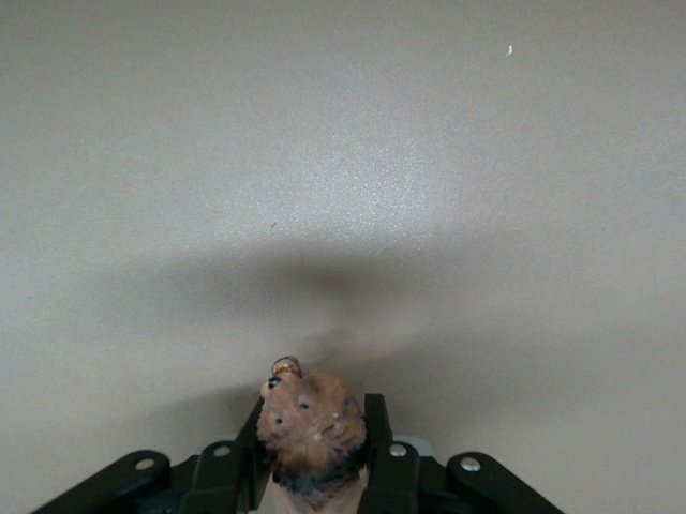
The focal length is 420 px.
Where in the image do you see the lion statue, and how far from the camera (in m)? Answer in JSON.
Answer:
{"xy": [314, 417], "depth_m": 0.125}

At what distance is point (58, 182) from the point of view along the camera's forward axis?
0.170 m

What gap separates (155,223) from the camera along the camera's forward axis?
173mm

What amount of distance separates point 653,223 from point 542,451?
112 millimetres

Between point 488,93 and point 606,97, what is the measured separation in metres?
0.051

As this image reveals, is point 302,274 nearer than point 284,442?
No

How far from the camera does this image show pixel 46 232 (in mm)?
171

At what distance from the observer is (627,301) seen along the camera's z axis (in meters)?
0.181

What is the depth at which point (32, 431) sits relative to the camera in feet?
0.574

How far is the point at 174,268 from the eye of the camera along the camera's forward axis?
0.174 meters

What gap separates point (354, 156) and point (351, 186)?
1.3 centimetres

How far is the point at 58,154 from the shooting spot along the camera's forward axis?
0.557 ft

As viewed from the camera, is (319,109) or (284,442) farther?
(319,109)

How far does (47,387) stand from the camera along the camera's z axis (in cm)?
17.4

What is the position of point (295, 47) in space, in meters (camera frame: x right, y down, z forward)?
(-0.021, -0.089, 0.171)

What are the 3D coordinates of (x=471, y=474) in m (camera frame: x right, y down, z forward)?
(0.031, 0.054, 0.104)

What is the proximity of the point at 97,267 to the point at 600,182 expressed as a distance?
0.218 m
